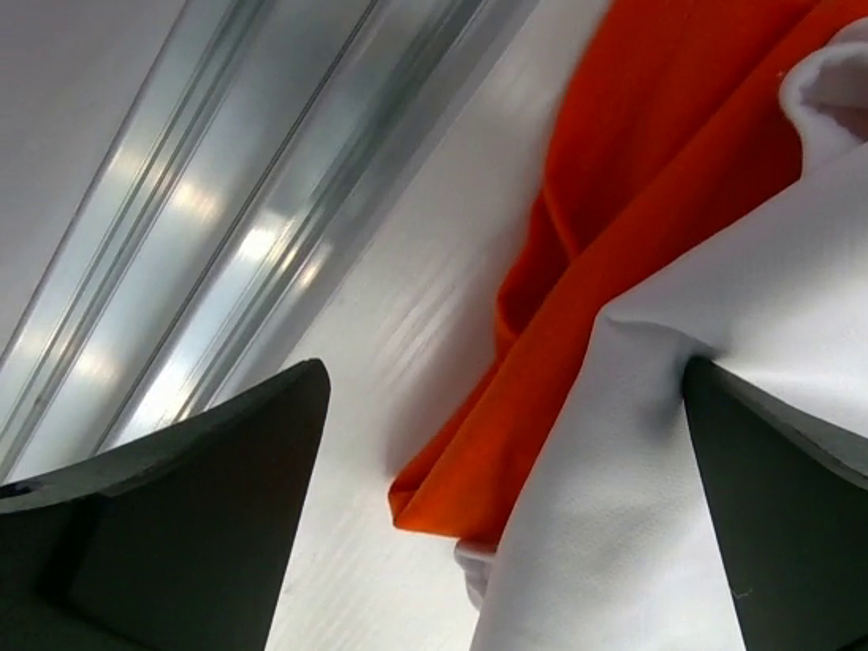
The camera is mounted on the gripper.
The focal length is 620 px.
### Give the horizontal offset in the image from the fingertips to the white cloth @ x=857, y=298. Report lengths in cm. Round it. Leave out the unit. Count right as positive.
7

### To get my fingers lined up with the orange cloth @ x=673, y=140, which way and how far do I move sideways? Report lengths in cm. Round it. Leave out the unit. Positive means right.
4

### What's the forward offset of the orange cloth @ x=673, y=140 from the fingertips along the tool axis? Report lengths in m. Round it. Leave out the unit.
0.04

